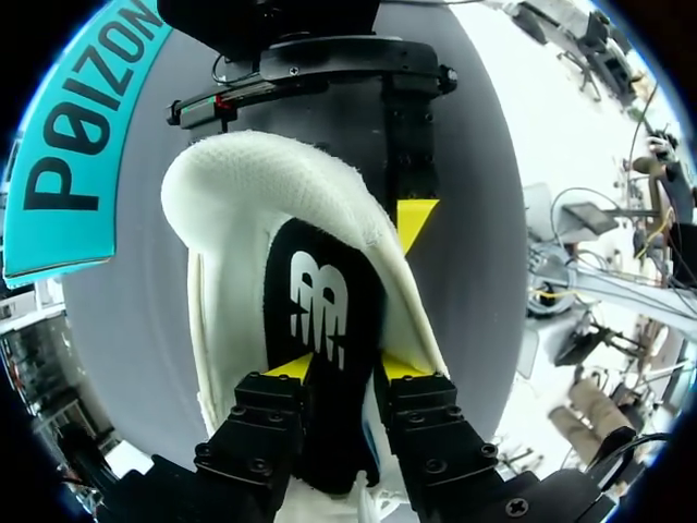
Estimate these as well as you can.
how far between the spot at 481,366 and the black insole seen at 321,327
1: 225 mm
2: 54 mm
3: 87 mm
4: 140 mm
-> 4: 140 mm
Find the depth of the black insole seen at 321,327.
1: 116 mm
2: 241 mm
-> 1: 116 mm
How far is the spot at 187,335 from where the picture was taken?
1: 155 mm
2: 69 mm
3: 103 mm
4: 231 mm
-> 1: 155 mm
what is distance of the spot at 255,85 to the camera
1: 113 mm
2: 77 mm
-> 2: 77 mm
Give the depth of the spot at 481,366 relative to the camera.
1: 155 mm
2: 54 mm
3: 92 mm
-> 1: 155 mm
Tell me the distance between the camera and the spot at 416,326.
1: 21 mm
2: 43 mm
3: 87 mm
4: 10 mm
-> 3: 87 mm
